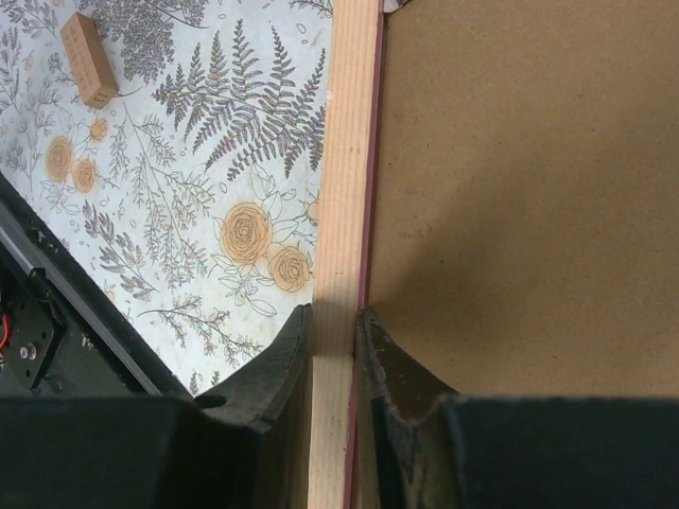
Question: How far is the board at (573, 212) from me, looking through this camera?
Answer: Its depth is about 13.9 cm.

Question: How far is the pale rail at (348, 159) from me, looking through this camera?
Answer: Its depth is about 14.6 cm.

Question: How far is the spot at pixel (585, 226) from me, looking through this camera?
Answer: Its depth is about 13.8 cm.

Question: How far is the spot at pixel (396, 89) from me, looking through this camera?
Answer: Its depth is about 15.5 cm.

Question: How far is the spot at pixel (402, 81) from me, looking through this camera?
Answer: Its depth is about 15.4 cm.

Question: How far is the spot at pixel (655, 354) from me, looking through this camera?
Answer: Its depth is about 13.2 cm.

